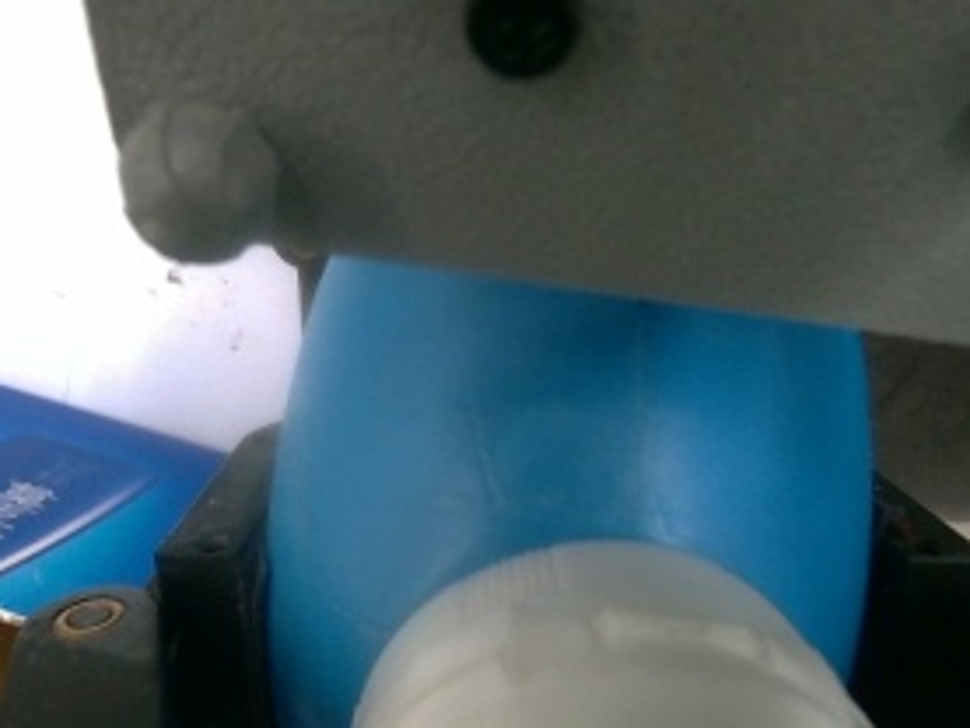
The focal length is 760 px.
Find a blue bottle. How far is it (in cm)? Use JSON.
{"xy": [520, 418], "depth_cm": 6.9}
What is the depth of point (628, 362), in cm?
6.9
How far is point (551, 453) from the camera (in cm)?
6.8
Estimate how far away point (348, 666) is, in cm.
7.1
